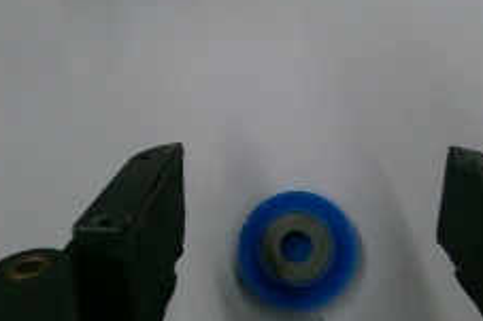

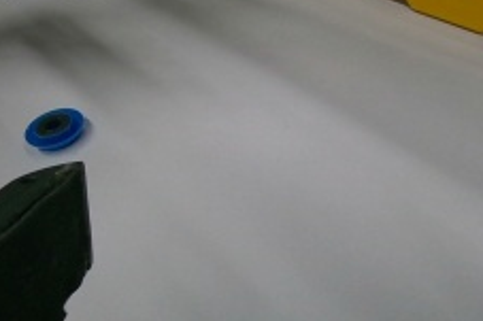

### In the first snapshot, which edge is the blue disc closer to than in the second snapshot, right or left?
Right.

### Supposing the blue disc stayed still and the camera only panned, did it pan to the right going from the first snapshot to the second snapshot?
Yes.

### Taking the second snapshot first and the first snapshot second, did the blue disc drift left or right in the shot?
Right.

